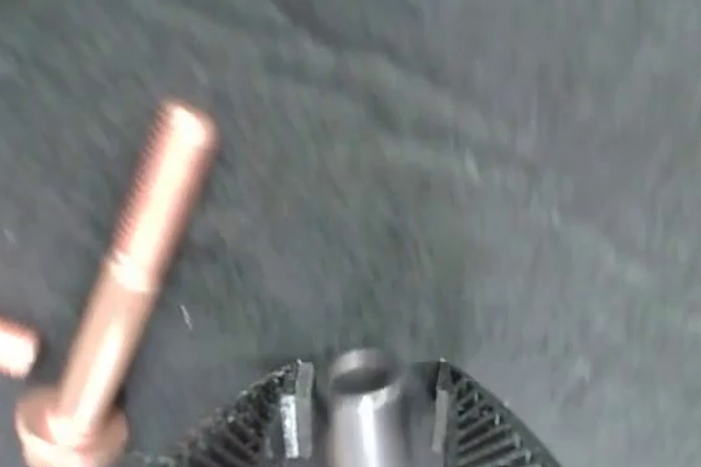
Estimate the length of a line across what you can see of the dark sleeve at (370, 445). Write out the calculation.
Real span ≈ 1.6 cm
Edge pixels: (327, 448), (405, 443)
Span in the image = √((405 − 327)² + (448 − 443)²) = 78 px
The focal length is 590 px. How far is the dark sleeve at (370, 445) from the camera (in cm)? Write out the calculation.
Depth = focal length × real span / span in the image = 590 × 1.6 / 78 = 12.1 cm
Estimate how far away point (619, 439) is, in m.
0.13
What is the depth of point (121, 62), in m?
0.10
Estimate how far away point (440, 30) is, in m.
0.10
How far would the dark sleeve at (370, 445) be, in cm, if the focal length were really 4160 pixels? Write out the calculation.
Depth = focal length × real span / span in the image = 4160 × 1.6 / 78 = 85.3 cm
